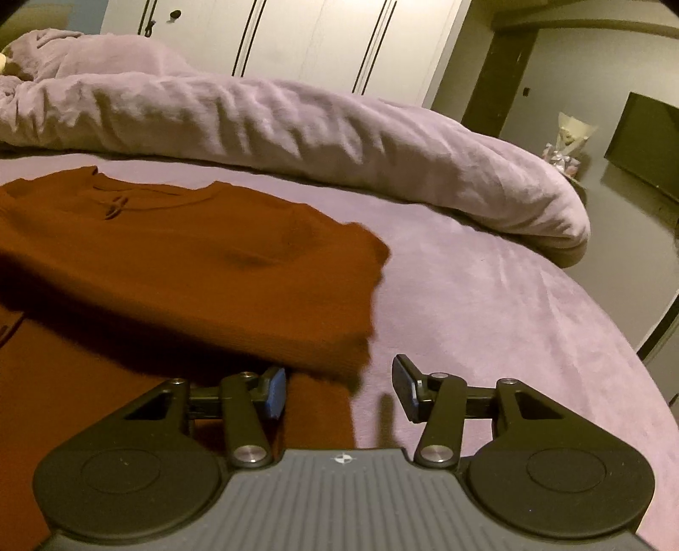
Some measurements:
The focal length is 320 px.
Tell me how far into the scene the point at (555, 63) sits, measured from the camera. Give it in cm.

178.9cm

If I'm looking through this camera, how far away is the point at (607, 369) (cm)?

25.7cm

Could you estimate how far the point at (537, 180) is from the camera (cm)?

45.4cm

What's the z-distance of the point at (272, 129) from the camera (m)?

0.400m

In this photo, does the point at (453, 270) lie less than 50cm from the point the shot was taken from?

yes

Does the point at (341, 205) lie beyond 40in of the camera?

no

